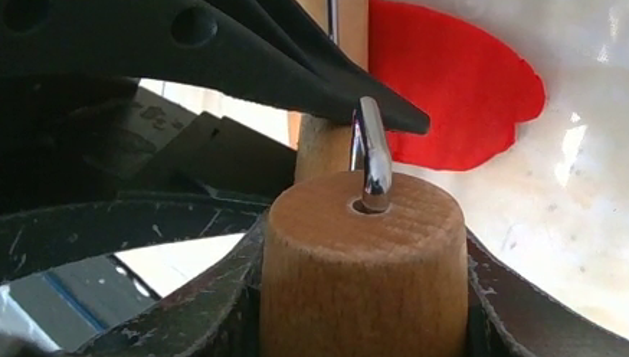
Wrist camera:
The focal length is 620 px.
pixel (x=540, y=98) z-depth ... 20.6 centimeters
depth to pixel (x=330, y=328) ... 8.1 centimeters
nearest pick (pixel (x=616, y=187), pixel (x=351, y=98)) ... pixel (x=351, y=98)
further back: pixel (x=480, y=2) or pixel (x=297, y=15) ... pixel (x=480, y=2)
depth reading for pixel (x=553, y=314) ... 8.3 centimeters
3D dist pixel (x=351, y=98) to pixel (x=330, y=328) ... 8.1 centimeters
